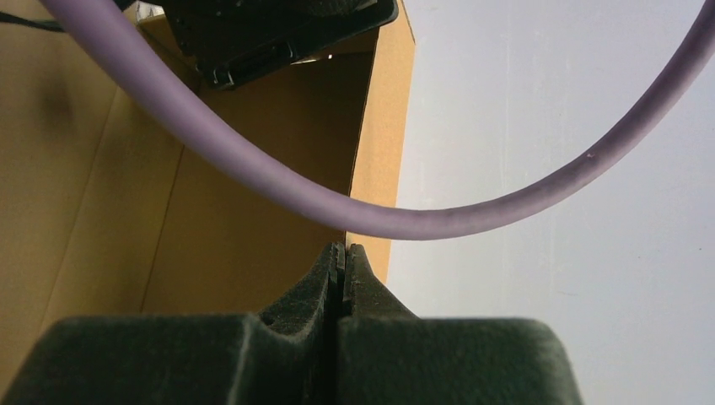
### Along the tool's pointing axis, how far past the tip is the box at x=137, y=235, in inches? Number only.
2.5

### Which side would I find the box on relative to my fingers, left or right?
left

